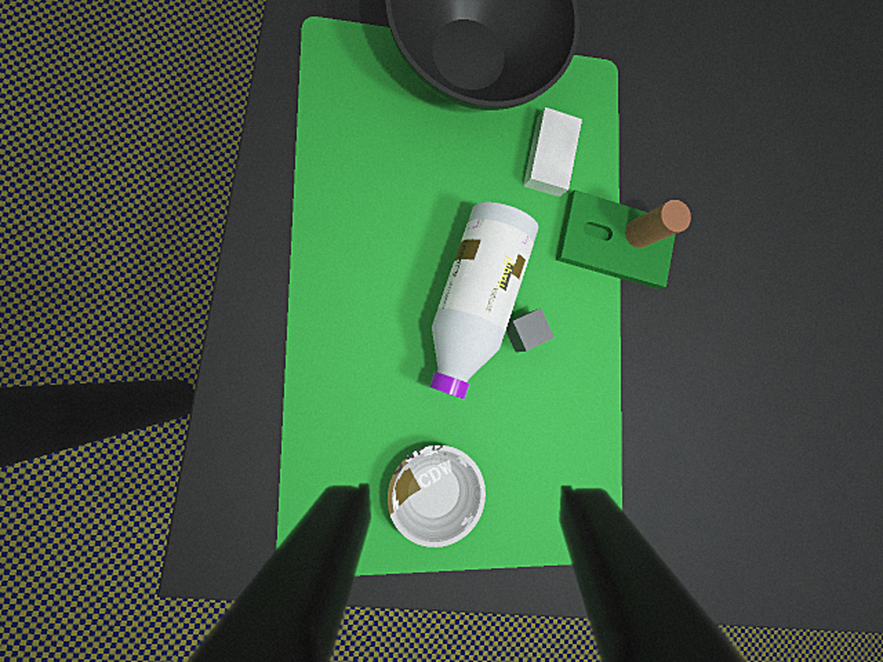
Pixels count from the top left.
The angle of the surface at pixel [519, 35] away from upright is 47°.
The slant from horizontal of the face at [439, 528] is 45°.
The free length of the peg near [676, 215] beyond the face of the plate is 5 cm.
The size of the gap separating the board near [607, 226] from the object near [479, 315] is 4 cm.
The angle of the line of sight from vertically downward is 12°.
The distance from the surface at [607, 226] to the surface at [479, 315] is 17 cm.
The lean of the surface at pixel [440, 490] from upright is 90°.
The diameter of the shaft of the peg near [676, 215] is 3 cm.
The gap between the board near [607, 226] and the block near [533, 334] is 6 cm.
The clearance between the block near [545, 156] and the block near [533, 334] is 11 cm.
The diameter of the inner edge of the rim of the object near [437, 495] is 7 cm.
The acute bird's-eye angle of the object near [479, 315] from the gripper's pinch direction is 71°.
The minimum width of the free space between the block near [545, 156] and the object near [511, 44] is 2 cm.
